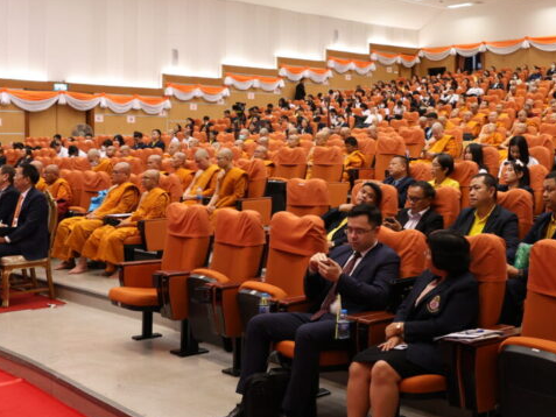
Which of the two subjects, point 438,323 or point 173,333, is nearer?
point 438,323

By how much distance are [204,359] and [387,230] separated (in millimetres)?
1602

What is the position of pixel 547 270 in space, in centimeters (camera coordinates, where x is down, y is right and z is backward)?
(27, 117, -308)

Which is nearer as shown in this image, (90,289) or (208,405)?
(208,405)

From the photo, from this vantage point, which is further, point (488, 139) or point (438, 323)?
point (488, 139)

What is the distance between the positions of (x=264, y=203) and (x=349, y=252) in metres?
3.41

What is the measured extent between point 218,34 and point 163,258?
59.9 feet

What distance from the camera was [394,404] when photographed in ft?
10.3

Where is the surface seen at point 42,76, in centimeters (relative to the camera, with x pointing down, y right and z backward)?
(-342, -594, -1972)

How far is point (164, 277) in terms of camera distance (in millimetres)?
4830

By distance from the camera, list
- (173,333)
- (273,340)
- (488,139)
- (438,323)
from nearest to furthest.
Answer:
(438,323), (273,340), (173,333), (488,139)

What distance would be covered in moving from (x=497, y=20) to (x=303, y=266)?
77.8 feet

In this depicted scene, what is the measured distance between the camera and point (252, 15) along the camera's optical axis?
2341cm

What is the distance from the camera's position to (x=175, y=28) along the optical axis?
21835 mm

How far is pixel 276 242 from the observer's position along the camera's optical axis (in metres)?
4.50

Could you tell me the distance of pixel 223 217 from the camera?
16.2 ft

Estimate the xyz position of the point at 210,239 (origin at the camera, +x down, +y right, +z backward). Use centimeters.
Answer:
(21, -45, -521)

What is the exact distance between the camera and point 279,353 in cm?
383

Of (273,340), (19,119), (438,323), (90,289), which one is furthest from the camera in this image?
(19,119)

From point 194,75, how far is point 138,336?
17.5m

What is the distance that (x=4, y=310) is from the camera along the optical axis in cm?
660

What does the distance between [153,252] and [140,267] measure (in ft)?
4.40

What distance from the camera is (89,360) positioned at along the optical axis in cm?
495
